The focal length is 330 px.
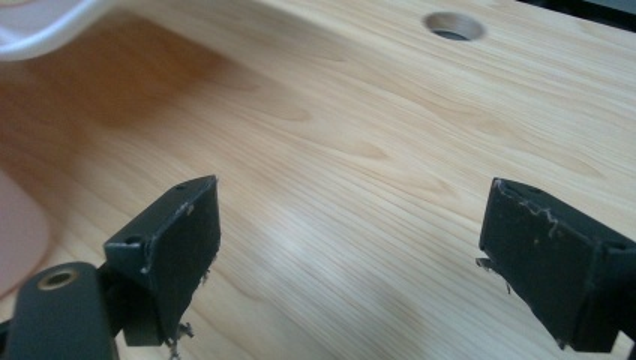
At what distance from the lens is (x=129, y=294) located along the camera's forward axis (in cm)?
6.4

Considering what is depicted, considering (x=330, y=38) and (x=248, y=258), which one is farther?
(x=330, y=38)

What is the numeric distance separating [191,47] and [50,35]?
137 millimetres

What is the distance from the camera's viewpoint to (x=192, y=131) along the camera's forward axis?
0.170 meters

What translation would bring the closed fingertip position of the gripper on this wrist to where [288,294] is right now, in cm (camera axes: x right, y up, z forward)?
(-1.9, -3.4, 0.8)

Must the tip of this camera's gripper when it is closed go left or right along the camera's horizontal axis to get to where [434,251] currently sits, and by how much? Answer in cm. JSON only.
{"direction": "right", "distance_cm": 3.9}

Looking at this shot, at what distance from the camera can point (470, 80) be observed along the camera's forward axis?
0.208m

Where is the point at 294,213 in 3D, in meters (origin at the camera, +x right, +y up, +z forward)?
(-0.010, -0.014, 0.142)

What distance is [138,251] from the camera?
0.200ft

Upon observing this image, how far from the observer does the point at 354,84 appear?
20.1 centimetres

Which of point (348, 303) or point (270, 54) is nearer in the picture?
point (348, 303)

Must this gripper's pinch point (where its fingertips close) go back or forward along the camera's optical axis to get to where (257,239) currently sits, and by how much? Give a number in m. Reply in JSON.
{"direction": "forward", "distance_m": 0.021}

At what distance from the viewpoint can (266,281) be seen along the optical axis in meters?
0.123

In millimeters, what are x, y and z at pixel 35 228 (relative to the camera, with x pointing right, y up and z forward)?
(-114, -19, 131)

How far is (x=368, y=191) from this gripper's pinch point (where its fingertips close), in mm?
41

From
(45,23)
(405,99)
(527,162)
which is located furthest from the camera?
(405,99)

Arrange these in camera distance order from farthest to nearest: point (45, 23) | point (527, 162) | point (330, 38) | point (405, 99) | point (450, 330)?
point (330, 38) > point (405, 99) > point (527, 162) > point (450, 330) > point (45, 23)

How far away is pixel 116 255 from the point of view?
0.202 ft

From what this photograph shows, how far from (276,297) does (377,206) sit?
59 millimetres

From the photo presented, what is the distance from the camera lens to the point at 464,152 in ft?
0.555

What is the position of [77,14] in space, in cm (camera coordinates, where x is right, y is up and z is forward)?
(-6.8, 4.7, 9.2)

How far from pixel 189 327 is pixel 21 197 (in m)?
0.099

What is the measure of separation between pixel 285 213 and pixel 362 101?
0.088 m

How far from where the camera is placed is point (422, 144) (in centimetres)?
17.1

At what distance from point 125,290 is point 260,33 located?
0.694ft

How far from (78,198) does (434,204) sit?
158 mm

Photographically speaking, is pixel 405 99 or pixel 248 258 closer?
pixel 248 258
